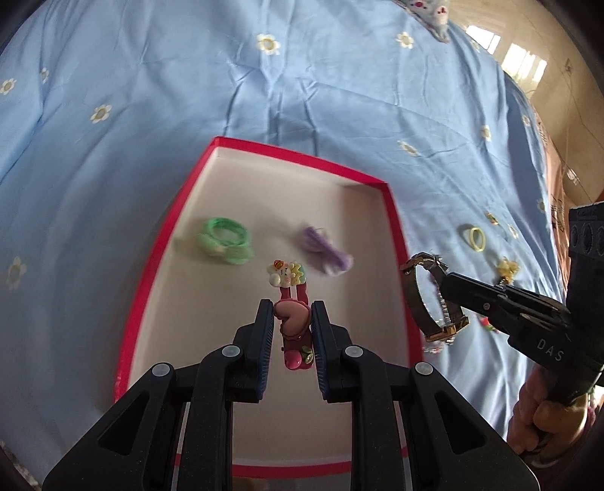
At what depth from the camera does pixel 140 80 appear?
27.2 centimetres

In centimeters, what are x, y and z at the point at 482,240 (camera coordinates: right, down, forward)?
(30.5, -1.3, 27.8)

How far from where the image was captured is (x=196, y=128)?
302 mm

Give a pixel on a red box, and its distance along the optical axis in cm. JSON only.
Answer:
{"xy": [395, 212], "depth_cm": 23.7}

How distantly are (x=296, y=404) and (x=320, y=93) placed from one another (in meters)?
0.461

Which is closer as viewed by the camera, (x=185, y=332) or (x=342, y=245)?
(x=185, y=332)

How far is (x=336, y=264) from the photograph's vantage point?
20.3 centimetres

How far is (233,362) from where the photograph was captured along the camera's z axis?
73 mm

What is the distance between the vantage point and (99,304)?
0.448 ft

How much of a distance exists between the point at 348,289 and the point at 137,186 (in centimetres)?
24.8

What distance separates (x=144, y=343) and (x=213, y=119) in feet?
1.086

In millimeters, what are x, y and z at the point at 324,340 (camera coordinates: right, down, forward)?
(13, 36, 87)

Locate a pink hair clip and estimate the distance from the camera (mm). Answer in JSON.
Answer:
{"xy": [291, 314], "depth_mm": 116}

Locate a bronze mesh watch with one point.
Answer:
(415, 295)

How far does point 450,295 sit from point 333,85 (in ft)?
1.367

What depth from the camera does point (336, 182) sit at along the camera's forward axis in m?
0.266

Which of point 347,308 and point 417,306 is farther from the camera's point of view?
point 347,308

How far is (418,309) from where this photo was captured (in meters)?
0.115

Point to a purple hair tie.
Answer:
[327,251]

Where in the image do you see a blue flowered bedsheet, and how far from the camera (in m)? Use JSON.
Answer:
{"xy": [151, 94], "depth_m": 0.289}

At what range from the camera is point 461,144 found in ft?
1.362

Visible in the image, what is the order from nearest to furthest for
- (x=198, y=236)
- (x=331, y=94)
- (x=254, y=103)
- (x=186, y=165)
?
1. (x=198, y=236)
2. (x=186, y=165)
3. (x=254, y=103)
4. (x=331, y=94)

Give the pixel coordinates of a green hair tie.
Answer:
(225, 240)
